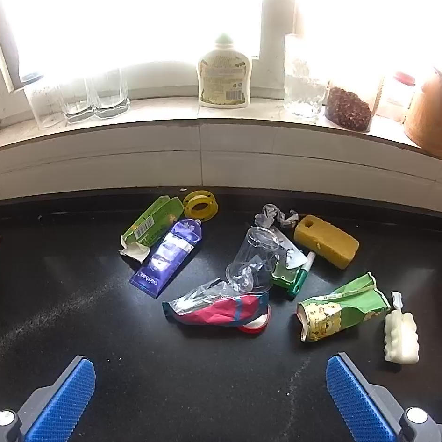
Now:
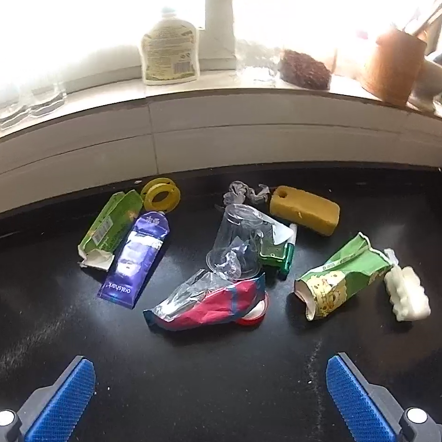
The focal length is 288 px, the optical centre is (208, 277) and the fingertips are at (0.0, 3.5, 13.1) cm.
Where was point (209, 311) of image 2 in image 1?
[215, 314]
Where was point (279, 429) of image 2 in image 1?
[251, 426]
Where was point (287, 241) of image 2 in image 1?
[300, 267]
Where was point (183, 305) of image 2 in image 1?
[197, 304]
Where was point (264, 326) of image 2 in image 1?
[262, 337]
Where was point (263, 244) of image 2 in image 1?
[278, 266]
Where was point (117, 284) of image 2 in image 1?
[147, 275]
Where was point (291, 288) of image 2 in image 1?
[294, 310]
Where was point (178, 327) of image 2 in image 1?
[189, 322]
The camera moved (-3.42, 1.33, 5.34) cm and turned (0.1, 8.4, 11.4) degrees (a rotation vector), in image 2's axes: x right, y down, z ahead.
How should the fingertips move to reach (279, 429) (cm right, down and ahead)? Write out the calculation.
Same point in image 1: (251, 426)
Lens distortion: large, but it mostly cancels out here
Without the rotation = (251, 426) rotated by (-0.1, -8.4, -11.4) degrees = (237, 417)
Disparity in x = 237 - 279 = -42 px
Pixels from centre = 237 - 208 = 29 px
Depth = (focal length * move right - pixels from centre * move ahead) / disparity = (288 * (-3.42) - 29 * 5.34) / (-42) = (-984.96 - 154.86) / (-42) = -1139.82 / (-42) = 27.1 cm
Right of the camera ~ 7.7 cm
Down from the camera ~ 16.3 cm
From the fingertips = (right, down, depth) - fingertips = (7.7, 16.3, 27.1) - (0.0, 3.5, 13.1) = (7.7, 12.8, 14.0) cm
Would the fingertips close on that exact spot? no
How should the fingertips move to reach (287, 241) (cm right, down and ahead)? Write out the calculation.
Same point in image 1: (300, 267)
Lens distortion: small
Without the rotation = (300, 267) rotated by (-0.1, -8.4, -11.4) degrees = (252, 255)
Disparity in x = 252 - 287 = -35 px
Pixels from centre = 252 - 208 = 44 px
Depth = (focal length * move right - pixels from centre * move ahead) / disparity = (288 * (-3.42) - 44 * 5.34) / (-35) = (-984.96 - 234.96) / (-35) = -1219.92 / (-35) = 34.9 cm
Right of the camera ~ 9.9 cm
Down from the camera ~ -4.4 cm
From the fingertips = (right, down, depth) - fingertips = (9.9, -4.4, 34.9) - (0.0, 3.5, 13.1) = (9.9, -7.9, 21.8) cm
Would the fingertips close on that exact spot? no
